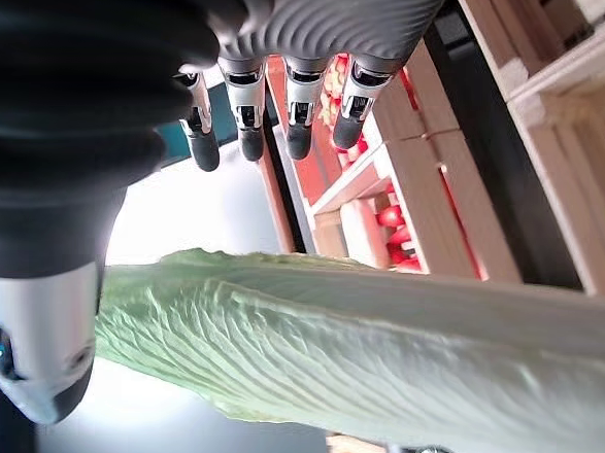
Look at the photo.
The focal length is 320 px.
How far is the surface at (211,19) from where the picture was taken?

Approximately 5.7cm.

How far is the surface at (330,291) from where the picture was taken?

Approximately 11.4cm.

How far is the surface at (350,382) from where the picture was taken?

Approximately 9.9cm.

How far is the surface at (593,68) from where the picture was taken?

Approximately 42.9cm.

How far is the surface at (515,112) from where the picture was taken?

Approximately 47.9cm.

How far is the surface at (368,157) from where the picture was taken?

Approximately 52.3cm.

